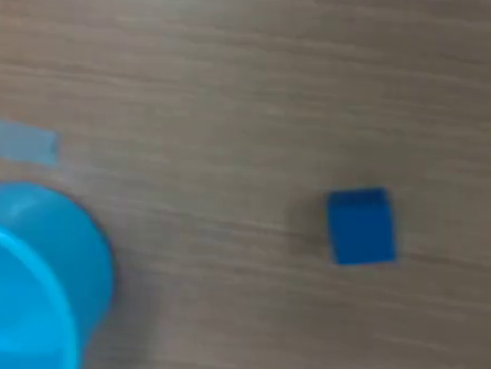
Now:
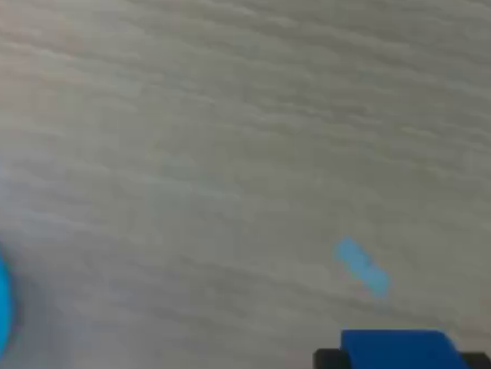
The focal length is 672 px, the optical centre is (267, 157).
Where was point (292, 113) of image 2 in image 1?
[304, 107]
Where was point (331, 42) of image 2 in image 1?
[327, 52]
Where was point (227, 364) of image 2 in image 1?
[274, 301]
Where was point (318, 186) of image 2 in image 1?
[329, 160]
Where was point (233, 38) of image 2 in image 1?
[254, 56]
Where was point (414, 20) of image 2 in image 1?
[388, 30]
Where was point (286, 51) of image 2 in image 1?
[294, 62]
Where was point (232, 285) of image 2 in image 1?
[271, 241]
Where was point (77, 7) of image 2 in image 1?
[141, 45]
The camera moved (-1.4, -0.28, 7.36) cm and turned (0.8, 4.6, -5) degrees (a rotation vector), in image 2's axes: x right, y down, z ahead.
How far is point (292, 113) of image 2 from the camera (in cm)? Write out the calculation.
Match in image 1: (304, 107)
Lens distortion: small
Corrected for the turn = (304, 107) rotated by (-0.8, -4.6, 5) degrees = (254, 118)
Shift in x = 254 - 292 = -38 px
Pixels from centre = 254 - 267 = -13 px
Depth = (focal length * move right - pixels from centre * move ahead) / shift = (672 * (-1.4) - (-13) * 7.36) / (-38) = (-940.8 - (-95.68)) / (-38) = -845.12 / (-38) = 22.2 cm
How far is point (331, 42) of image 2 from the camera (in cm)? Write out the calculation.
Match in image 1: (327, 52)
Lens distortion: small
Corrected for the turn = (327, 52) rotated by (-0.8, -4.6, 5) degrees = (281, 65)
Shift in x = 281 - 331 = -50 px
Pixels from centre = 281 - 267 = 14 px
Depth = (focal length * move right - pixels from centre * move ahead) / shift = (672 * (-1.4) - 14 * 7.36) / (-50) = (-940.8 - 103.04) / (-50) = -1043.84 / (-50) = 20.9 cm
